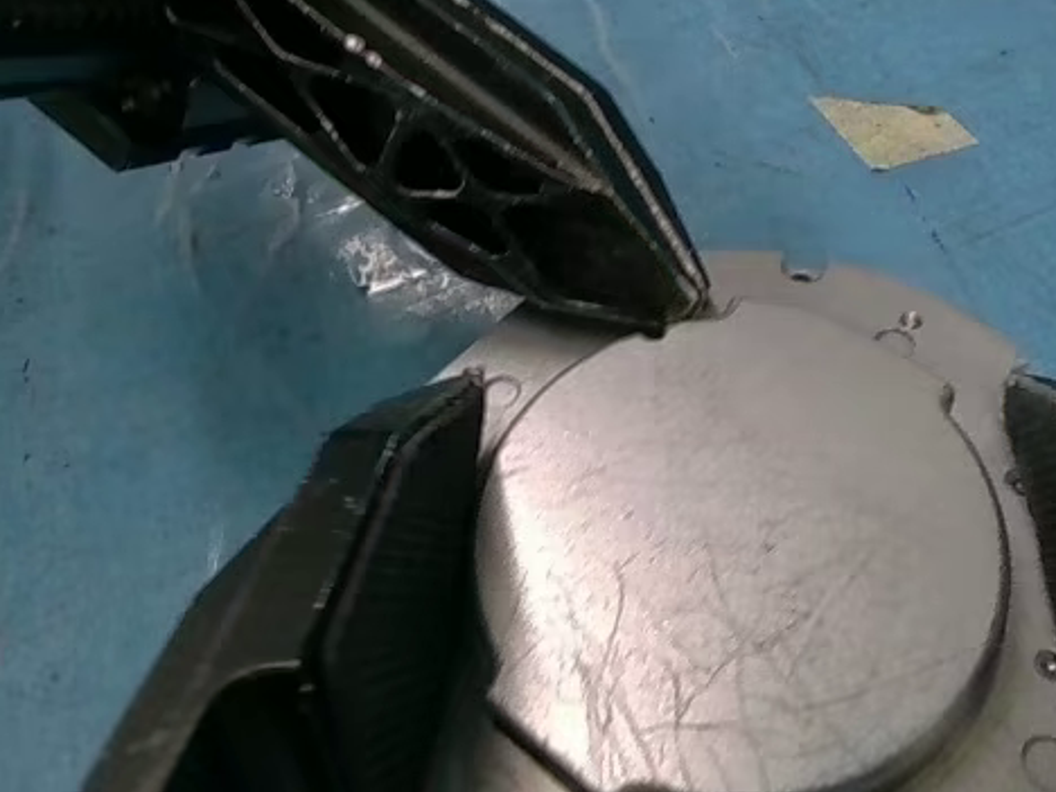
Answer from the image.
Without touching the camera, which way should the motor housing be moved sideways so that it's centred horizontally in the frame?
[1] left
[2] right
1
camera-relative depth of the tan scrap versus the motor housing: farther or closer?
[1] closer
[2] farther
2
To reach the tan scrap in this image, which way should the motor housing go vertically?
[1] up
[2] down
1
